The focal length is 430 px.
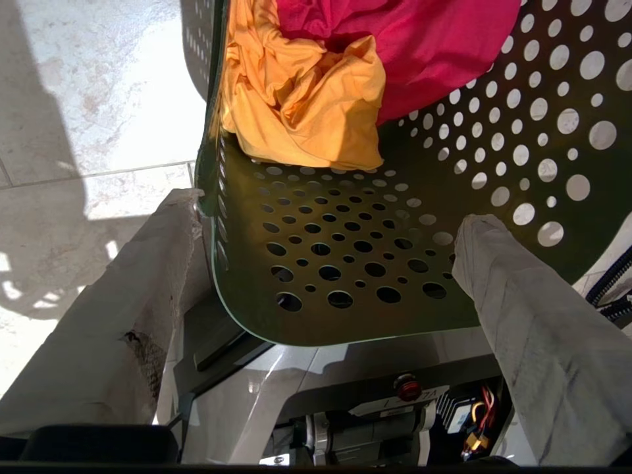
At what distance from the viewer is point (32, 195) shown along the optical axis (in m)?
0.515

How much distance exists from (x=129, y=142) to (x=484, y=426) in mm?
631

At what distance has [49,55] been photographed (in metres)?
0.448

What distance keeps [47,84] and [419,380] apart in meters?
0.533

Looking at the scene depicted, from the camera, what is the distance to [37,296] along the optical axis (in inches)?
23.15

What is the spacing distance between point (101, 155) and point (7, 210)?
141 mm

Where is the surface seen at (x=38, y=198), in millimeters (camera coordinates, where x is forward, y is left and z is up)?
(518, 352, 49)

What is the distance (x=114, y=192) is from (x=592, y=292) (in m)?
0.968

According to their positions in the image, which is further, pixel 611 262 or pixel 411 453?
pixel 611 262

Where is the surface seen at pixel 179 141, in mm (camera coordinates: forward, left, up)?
(535, 175, 122)

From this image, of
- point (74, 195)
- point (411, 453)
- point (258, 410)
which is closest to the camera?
point (258, 410)

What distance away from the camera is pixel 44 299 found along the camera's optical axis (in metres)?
0.595

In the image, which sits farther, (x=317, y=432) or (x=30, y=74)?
(x=317, y=432)

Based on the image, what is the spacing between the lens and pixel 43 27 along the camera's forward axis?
43.4 cm

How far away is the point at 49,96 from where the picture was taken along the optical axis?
466 mm

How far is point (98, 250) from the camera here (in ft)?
1.898

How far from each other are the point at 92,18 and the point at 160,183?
0.200 metres

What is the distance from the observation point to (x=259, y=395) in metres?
0.431

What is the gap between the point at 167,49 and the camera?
1.574 feet

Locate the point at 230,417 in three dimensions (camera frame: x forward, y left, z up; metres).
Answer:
(0.435, 0.089, -0.187)

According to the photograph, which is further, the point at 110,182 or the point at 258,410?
the point at 110,182

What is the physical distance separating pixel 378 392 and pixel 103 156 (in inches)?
17.11

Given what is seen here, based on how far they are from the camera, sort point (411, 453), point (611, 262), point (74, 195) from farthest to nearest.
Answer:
point (611, 262)
point (411, 453)
point (74, 195)
